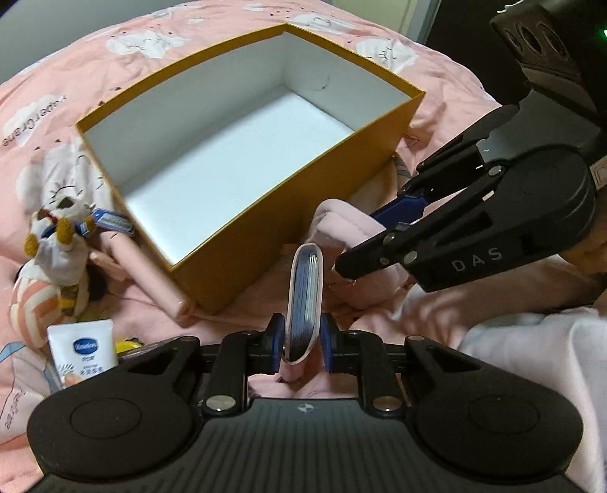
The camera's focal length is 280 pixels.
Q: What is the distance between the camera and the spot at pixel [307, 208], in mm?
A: 235 mm
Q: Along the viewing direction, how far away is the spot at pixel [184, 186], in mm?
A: 302 mm
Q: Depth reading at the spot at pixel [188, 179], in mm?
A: 306 mm
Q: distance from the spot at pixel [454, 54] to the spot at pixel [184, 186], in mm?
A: 2186 mm
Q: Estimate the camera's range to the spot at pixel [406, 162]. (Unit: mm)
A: 342 mm
